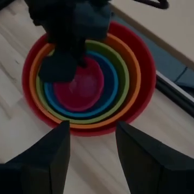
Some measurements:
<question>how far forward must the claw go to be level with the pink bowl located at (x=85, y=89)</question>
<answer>27.7 cm</answer>
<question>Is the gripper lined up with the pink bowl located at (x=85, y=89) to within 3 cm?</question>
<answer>no</answer>
